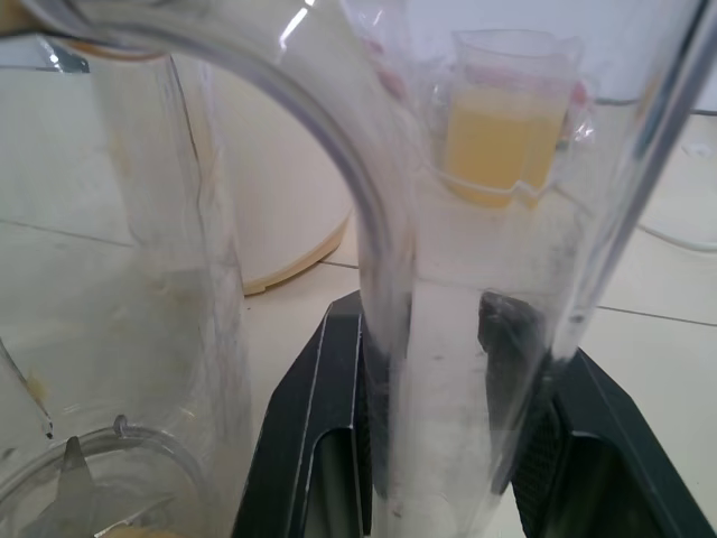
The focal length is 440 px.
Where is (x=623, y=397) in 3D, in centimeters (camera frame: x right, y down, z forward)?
(4.2, 2.0, 6.8)

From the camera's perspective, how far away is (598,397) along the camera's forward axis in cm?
6.7

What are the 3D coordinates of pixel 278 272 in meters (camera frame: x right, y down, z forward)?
(-0.039, 0.001, 0.229)

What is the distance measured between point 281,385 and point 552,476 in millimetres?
42

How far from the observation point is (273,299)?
215mm

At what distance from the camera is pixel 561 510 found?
0.065 m

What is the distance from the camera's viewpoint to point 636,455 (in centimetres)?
6.0

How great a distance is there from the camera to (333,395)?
0.207 ft

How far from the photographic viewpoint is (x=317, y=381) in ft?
0.214

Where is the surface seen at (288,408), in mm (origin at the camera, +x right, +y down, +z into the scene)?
(-9, 19, 62)

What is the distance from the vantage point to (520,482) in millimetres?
72

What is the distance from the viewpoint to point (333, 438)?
0.059 m

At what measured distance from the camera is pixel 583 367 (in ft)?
0.235

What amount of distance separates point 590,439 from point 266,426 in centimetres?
4.5
